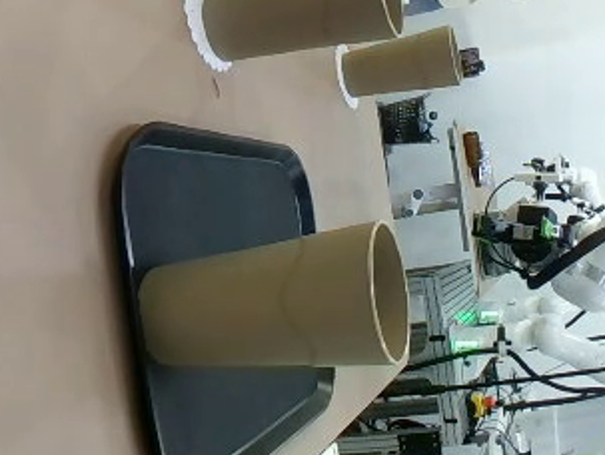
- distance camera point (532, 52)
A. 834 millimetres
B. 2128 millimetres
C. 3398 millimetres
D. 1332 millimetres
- C
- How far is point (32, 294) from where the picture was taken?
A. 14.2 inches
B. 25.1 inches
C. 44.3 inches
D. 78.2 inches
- A
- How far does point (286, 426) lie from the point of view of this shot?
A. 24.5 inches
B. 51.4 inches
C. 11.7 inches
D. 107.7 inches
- A
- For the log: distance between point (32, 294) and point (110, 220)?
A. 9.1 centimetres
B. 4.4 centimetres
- A
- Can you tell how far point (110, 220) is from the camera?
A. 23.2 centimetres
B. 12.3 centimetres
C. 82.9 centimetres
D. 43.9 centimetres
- D
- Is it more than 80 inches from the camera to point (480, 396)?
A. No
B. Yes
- B
